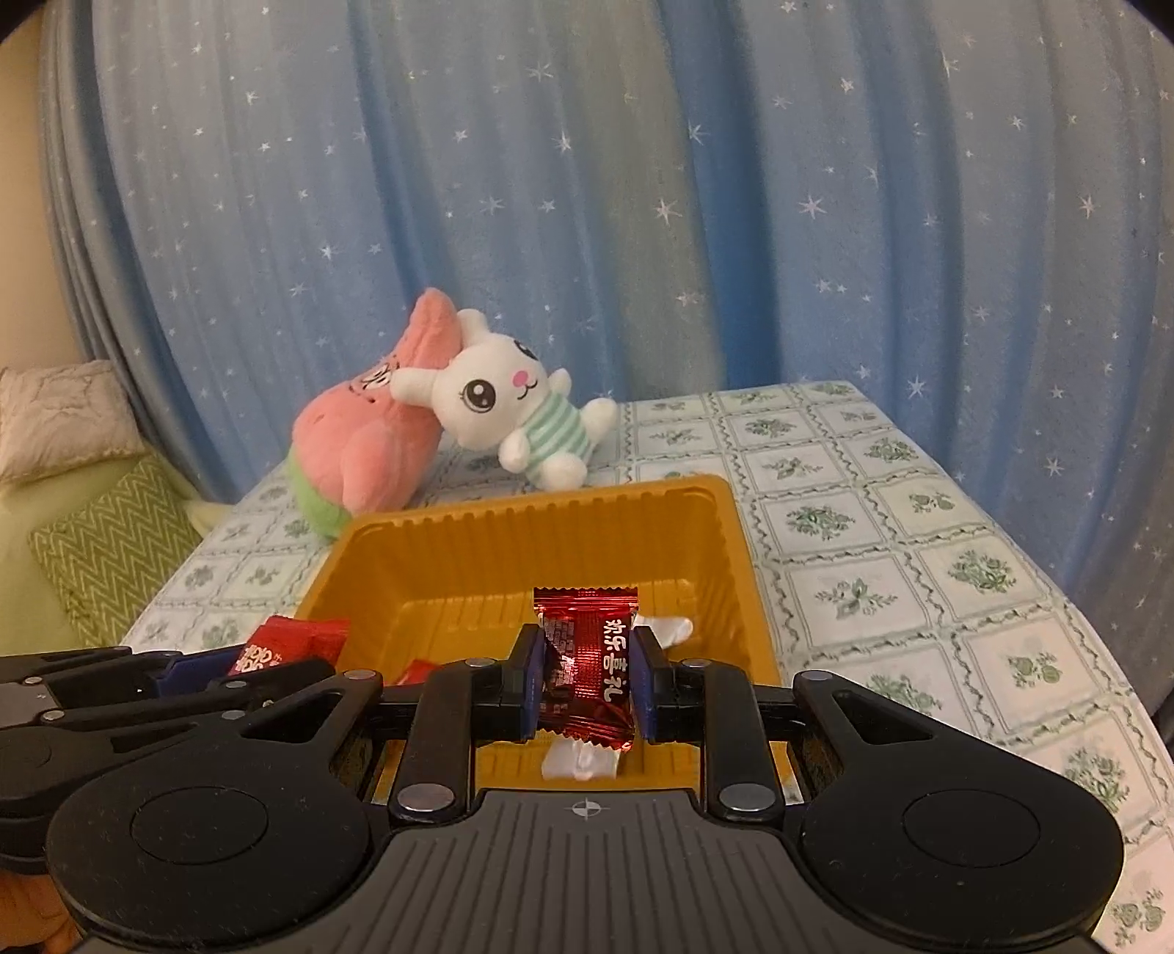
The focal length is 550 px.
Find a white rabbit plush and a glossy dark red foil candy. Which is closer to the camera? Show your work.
White rabbit plush: at (495, 392), depth ≈ 45.2 cm
Glossy dark red foil candy: at (585, 624), depth ≈ 14.7 cm
Comparison: 14.7 < 45.2
Closer to the camera: glossy dark red foil candy
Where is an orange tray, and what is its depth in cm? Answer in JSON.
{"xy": [438, 584], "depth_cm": 38.9}
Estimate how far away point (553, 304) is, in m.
0.726
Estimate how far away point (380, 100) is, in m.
0.637
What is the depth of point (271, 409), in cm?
100.3
